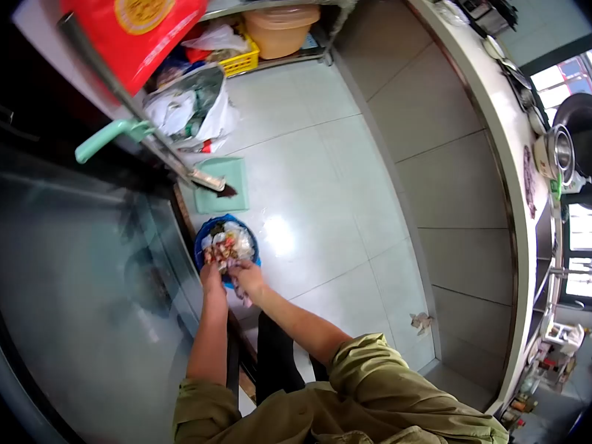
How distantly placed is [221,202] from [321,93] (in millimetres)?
789

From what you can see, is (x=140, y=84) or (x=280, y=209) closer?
(x=140, y=84)

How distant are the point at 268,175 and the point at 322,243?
0.430 m

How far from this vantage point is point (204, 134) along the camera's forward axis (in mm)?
801

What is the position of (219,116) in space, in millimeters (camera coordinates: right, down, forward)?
(-329, -450, 860)

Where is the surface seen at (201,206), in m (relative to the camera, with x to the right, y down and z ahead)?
(-0.437, -0.068, 0.989)

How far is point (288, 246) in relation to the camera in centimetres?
112.6

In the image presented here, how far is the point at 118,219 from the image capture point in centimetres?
70.6

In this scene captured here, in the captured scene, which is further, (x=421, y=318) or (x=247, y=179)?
(x=421, y=318)

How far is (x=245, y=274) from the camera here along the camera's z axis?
0.451m

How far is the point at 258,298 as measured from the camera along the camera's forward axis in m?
0.418

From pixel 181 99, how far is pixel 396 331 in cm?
175.7

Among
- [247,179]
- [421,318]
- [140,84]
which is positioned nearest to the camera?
[140,84]

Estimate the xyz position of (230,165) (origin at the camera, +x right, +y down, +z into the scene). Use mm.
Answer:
(-310, -264, 1029)

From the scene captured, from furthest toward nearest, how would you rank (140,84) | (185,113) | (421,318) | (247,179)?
1. (421,318)
2. (247,179)
3. (185,113)
4. (140,84)

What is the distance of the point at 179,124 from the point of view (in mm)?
800

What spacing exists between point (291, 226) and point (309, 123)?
0.530 m

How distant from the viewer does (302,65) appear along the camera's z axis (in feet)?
3.552

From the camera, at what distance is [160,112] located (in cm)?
71.9

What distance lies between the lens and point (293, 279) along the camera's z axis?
1.156 meters

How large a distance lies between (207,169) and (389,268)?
1.102 meters

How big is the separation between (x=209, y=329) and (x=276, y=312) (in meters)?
0.129
